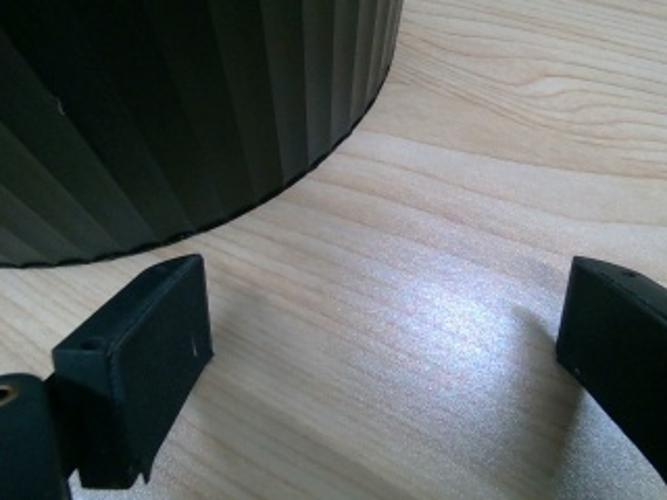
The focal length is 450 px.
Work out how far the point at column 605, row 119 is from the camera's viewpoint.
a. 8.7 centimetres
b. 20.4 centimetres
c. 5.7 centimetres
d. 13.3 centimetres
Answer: d
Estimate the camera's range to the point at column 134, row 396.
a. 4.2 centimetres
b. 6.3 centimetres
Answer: b
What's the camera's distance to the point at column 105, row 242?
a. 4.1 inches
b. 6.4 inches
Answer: a
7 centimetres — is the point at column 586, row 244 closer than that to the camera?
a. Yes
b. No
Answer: b
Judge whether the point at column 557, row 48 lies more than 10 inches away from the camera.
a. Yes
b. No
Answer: b
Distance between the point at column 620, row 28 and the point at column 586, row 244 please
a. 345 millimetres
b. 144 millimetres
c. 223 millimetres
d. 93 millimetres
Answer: d
